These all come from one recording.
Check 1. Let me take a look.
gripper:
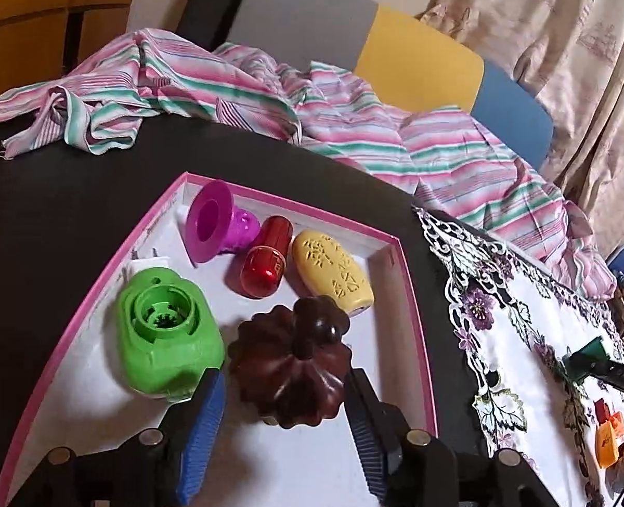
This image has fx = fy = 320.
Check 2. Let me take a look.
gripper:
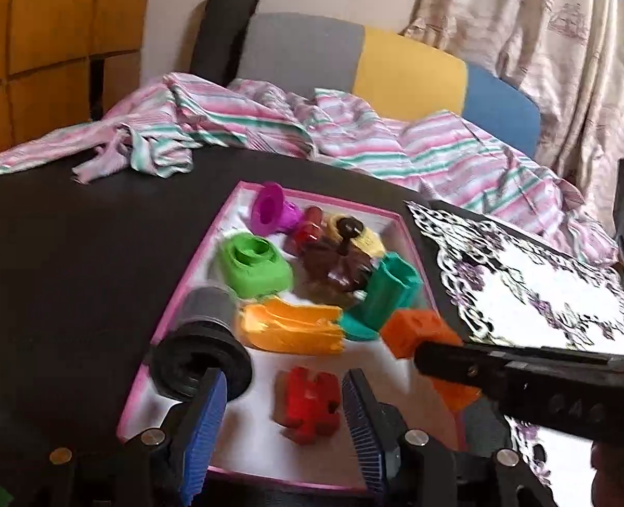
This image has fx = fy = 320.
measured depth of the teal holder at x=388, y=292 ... 22 cm.
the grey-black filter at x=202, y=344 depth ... 15 cm.
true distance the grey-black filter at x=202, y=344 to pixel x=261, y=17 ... 109 cm.
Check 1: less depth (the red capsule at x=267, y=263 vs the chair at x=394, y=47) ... The red capsule.
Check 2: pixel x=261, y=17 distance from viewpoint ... 84 cm.
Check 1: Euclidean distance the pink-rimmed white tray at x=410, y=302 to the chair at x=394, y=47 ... 85 cm.
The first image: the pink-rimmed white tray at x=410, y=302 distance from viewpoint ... 21 cm.
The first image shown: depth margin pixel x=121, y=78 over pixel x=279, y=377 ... 23 cm.
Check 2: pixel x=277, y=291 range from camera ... 23 cm.
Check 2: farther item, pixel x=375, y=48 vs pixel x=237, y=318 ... Pixel x=375, y=48.
